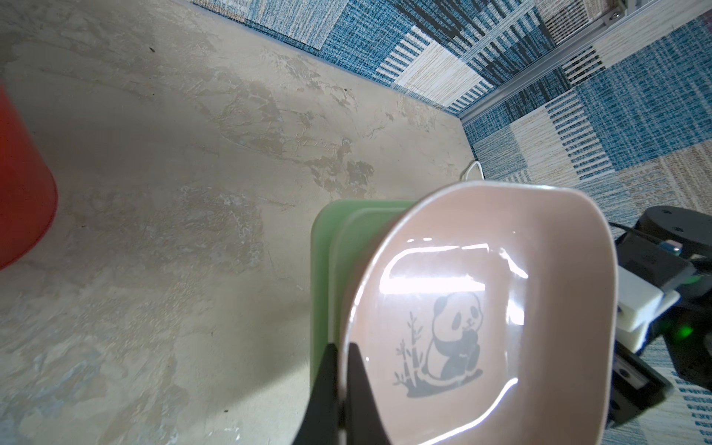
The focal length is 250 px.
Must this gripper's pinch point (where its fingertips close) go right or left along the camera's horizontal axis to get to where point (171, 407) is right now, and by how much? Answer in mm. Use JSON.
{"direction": "left", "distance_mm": 123}

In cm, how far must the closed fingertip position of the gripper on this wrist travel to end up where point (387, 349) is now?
2.7

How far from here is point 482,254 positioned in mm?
129

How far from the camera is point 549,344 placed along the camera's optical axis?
5.32 inches

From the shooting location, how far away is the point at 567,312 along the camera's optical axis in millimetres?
130

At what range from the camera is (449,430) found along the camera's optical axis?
0.438 feet

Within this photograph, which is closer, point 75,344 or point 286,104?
point 75,344

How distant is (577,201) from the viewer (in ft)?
0.346

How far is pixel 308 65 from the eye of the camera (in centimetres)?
39.1

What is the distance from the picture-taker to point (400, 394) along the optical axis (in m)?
0.118

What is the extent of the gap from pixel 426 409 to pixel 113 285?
0.218 meters

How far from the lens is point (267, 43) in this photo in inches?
14.00

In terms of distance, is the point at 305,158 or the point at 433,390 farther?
the point at 305,158

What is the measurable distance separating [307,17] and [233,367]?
1.459 feet

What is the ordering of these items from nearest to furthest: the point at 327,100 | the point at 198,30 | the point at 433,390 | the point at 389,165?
the point at 433,390 → the point at 198,30 → the point at 327,100 → the point at 389,165

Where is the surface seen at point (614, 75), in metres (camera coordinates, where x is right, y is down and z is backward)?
(0.615, -0.297, -0.567)

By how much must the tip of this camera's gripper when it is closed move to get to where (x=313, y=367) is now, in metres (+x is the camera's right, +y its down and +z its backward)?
(-0.013, 0.009, -0.009)

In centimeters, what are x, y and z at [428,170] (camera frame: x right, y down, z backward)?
(17.5, -8.9, -52.3)

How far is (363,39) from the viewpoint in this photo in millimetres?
450

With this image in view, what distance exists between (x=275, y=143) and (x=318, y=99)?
0.396 ft

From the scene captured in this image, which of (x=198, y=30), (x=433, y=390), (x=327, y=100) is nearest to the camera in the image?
(x=433, y=390)

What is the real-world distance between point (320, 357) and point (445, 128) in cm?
67.7

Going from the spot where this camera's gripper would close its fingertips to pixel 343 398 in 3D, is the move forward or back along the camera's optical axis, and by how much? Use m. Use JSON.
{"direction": "back", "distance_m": 0.027}

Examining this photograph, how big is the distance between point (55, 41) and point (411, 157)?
1.562 feet

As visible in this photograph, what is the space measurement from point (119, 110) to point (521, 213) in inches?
12.13

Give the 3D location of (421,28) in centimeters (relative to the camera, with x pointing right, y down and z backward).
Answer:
(14.4, -32.7, -46.5)

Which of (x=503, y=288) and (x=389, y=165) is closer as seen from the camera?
(x=503, y=288)
